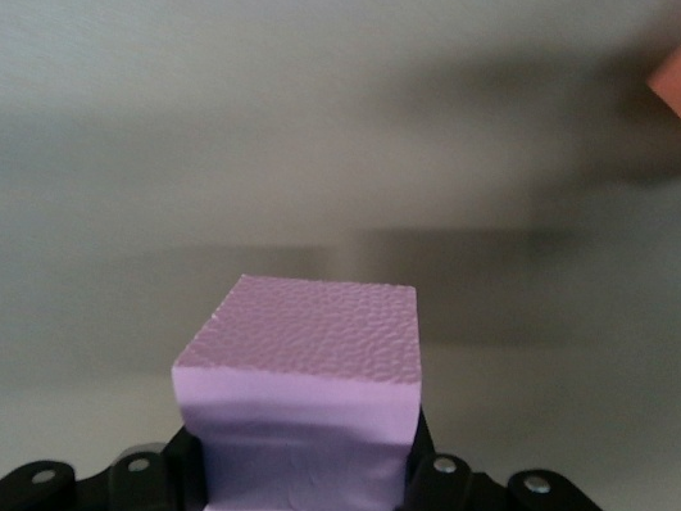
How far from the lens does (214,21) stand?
0.206m

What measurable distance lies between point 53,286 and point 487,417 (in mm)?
247

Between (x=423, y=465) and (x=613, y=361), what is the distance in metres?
0.202

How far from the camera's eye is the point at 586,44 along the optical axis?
0.208m

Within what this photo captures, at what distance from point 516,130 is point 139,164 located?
17.4 centimetres

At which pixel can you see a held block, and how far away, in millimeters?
[300,410], 118 millimeters

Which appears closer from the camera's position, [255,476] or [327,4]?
[255,476]

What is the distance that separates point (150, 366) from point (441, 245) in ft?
0.559

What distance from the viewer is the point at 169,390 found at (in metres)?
0.280

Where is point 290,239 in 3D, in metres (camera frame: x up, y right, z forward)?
(0.008, -0.024, 0.244)

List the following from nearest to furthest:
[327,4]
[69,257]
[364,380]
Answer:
1. [364,380]
2. [327,4]
3. [69,257]

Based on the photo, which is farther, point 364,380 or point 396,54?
point 396,54

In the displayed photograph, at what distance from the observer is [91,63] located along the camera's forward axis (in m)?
0.213

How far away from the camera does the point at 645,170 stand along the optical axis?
0.752ft

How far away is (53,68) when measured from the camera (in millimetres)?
214

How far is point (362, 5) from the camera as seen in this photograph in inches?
8.01

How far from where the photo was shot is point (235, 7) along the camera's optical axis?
204 millimetres

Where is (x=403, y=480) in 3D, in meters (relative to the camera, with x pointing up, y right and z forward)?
(-0.056, 0.016, 0.124)
